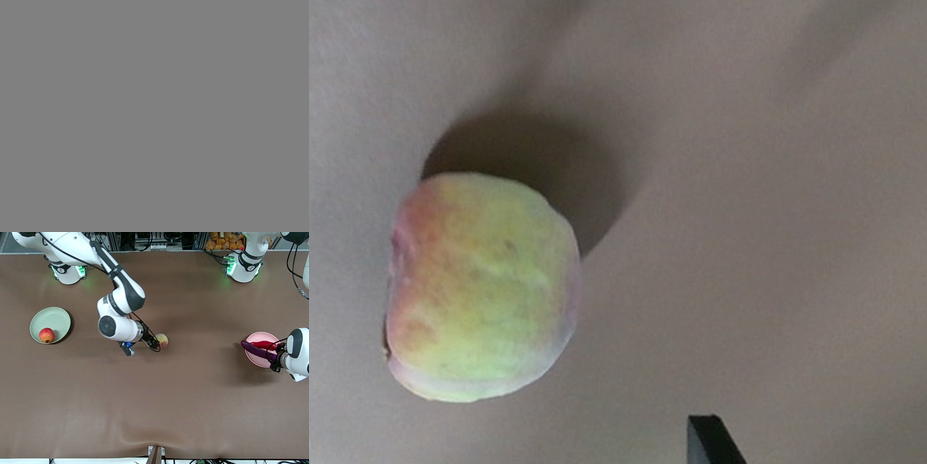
(1) need the TCP aimed at the peach located at 482,286, camera frame up or down?
Solution: up
(2) How far in front of the end effector tip, along its axis, is the peach located at 482,286 (metres)?
Solution: 0.033
(3) How far should the hand move laterally to line up with the peach located at 482,286 (metres)? Positive means right.
Solution: -0.006
